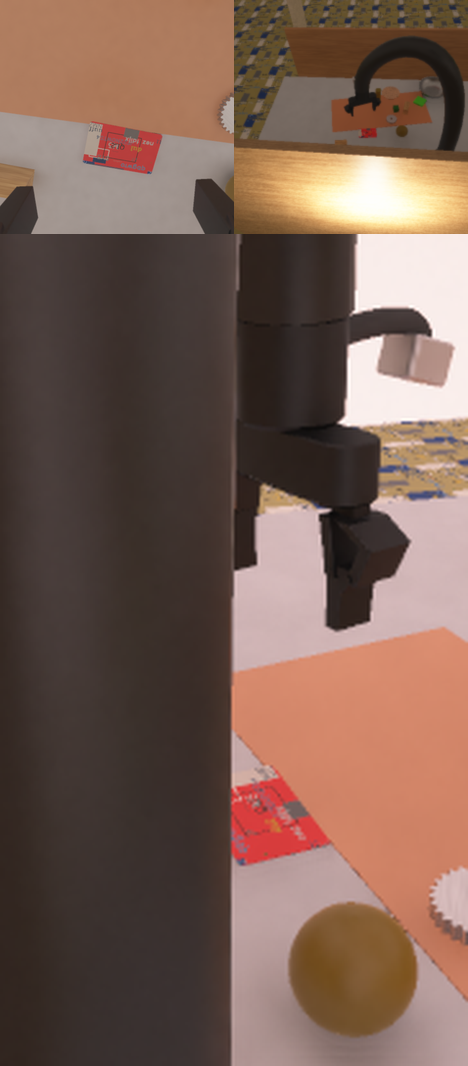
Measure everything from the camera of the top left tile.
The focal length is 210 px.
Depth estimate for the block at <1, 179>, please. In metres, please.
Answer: Approx. 0.23 m.
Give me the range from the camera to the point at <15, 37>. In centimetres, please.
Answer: Approx. 21 cm.
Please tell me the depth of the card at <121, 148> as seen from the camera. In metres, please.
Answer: Approx. 0.25 m.
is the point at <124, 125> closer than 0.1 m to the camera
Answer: No.
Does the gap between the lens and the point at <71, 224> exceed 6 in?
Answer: Yes.
